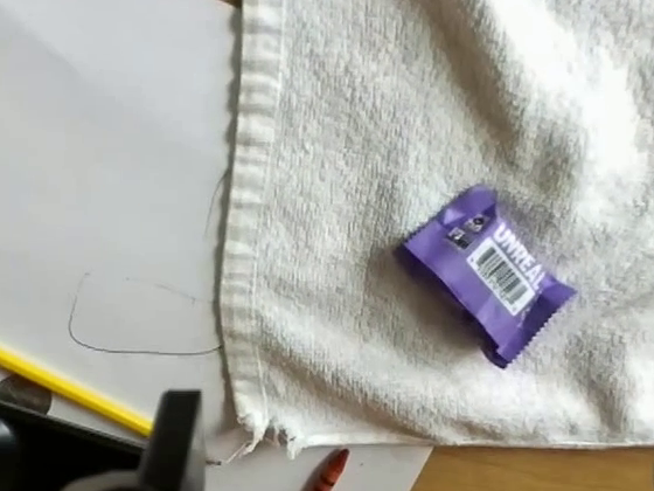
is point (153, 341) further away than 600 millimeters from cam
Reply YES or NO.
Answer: NO
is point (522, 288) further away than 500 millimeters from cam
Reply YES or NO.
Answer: NO
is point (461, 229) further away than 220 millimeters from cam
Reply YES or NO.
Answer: YES
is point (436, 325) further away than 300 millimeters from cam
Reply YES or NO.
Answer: YES
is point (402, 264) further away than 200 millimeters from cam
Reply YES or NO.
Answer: YES
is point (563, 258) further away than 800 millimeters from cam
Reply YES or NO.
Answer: NO
